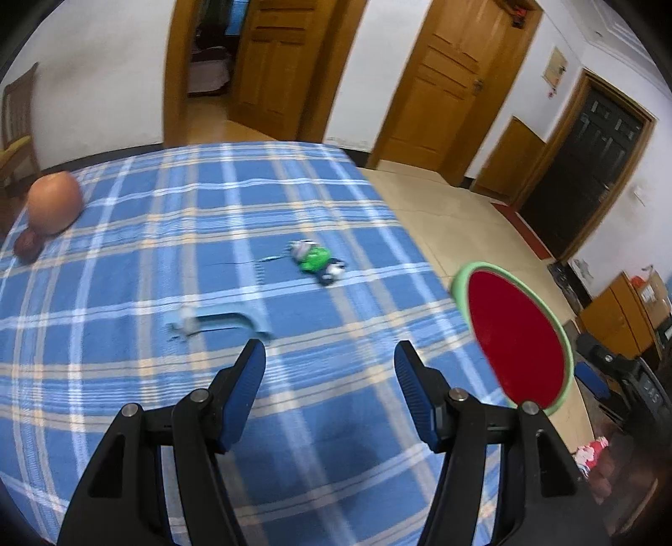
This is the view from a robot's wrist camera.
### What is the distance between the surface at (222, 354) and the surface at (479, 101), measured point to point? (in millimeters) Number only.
2420

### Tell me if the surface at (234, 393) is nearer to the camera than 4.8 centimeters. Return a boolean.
False

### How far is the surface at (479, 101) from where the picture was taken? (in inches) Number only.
59.7

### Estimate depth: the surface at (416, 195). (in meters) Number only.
1.665

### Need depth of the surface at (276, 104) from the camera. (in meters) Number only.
1.510

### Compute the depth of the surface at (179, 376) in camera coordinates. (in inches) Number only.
5.3

